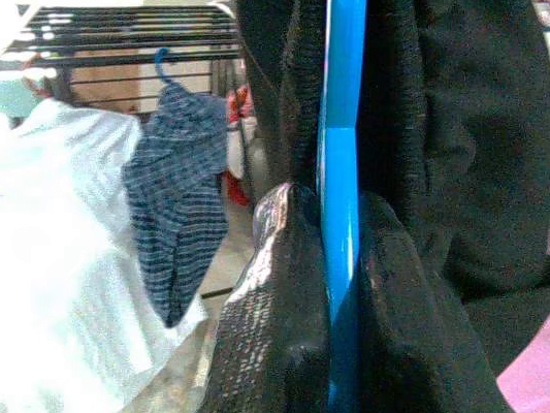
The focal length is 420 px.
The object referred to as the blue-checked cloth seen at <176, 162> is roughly 46.2 cm long.
